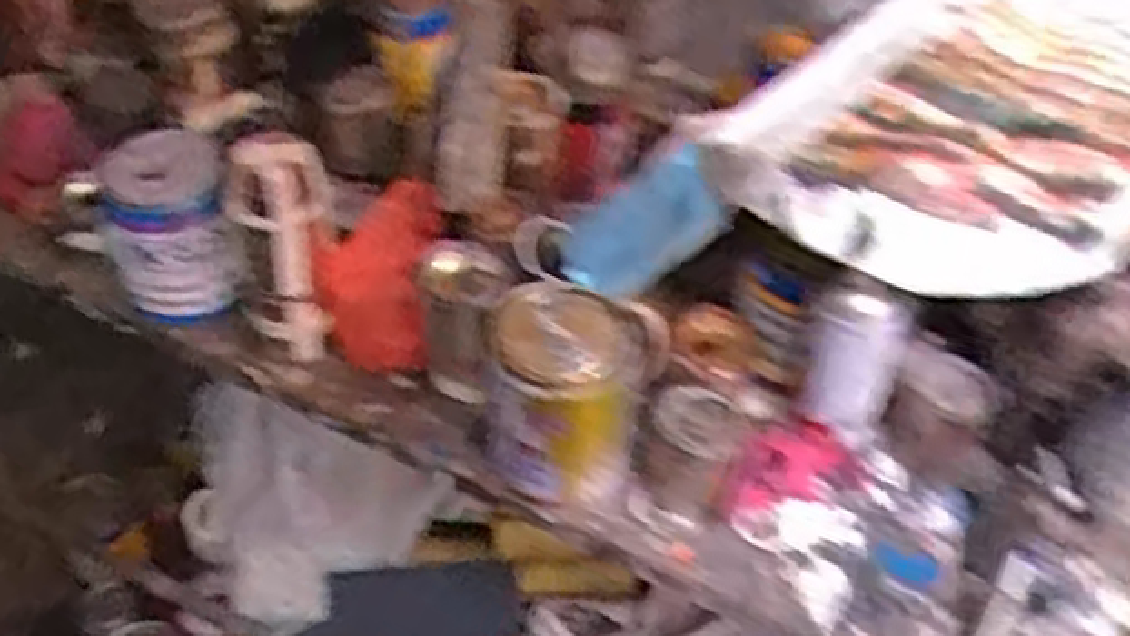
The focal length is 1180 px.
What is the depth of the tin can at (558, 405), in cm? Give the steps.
Opposite edges: (567, 285), (553, 503)
Actual size: about 16.0 cm
Apparent size = sqrt((567 - 553)^2 + (503 - 285)^2) = 218 px
Distance from the camera = focal length * actual size / apparent size = 1180 * 16.0 / 218 = 86.6 cm
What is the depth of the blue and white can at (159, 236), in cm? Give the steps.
Opposite edges: (169, 128), (169, 323)
Actual size: about 16.1 cm
Apparent size = 323 - 128 = 195 px
Distance from the camera = focal length * actual size / apparent size = 1180 * 16.1 / 195 = 97.4 cm
